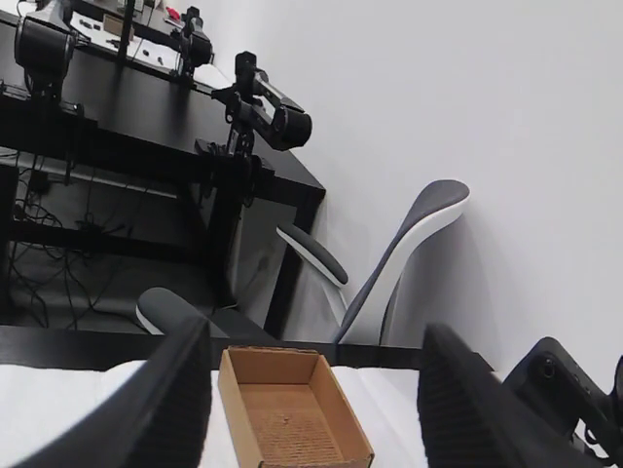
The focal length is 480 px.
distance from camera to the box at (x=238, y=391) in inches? About 17 inches.
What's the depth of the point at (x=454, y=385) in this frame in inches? About 4 inches.
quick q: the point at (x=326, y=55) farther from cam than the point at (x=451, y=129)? Yes.
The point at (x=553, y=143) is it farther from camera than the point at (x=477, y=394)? Yes.
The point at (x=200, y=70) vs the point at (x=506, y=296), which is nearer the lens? The point at (x=506, y=296).
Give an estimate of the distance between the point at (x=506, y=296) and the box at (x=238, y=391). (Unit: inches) About 18 inches.
